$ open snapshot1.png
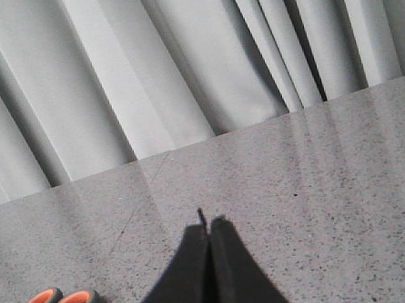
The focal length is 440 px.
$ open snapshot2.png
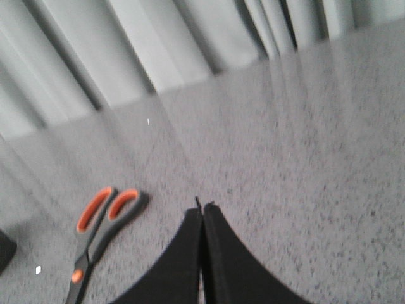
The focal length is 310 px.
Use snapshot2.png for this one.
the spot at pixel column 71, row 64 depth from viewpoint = 0.685 meters
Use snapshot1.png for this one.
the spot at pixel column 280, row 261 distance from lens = 0.313 meters
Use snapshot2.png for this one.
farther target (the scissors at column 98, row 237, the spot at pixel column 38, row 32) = the spot at pixel column 38, row 32
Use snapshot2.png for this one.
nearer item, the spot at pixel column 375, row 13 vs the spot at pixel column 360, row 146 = the spot at pixel column 360, row 146
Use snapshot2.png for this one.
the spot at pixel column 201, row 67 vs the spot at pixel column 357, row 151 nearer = the spot at pixel column 357, row 151
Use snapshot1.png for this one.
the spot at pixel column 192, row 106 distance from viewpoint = 0.672 meters
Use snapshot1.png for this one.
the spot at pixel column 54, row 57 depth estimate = 0.672 meters
